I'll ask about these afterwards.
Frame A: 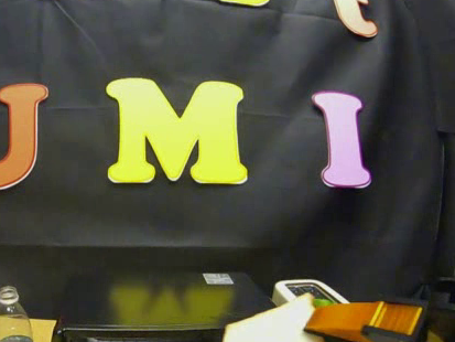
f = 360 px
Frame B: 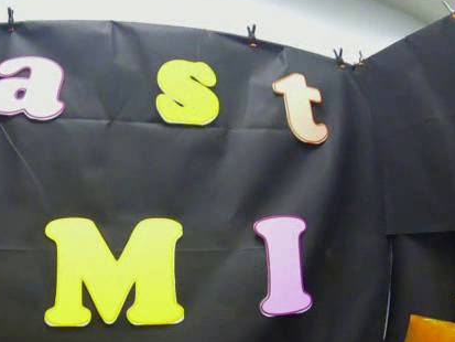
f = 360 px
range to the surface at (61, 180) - 81 centimeters
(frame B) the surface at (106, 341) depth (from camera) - 71 centimeters
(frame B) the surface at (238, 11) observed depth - 136 centimeters
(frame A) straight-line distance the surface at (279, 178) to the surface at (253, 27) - 49 centimeters
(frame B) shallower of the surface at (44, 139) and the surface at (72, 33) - the surface at (44, 139)
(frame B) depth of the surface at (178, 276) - 85 centimeters
